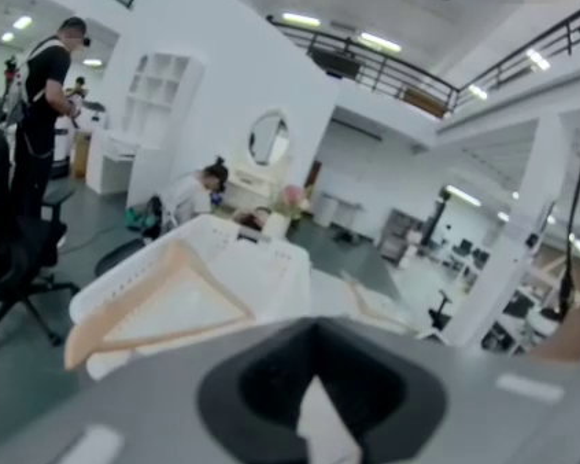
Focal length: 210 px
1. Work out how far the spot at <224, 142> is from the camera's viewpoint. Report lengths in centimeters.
Roughly 221.8cm.
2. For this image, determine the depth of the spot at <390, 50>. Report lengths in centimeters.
Roughly 439.5cm.
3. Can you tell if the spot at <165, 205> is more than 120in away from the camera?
No.
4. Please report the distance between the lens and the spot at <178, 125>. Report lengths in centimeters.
Roughly 219.6cm.
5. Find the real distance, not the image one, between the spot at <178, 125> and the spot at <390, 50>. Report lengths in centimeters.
Roughly 638.3cm.
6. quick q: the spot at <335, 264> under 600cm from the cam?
Yes.
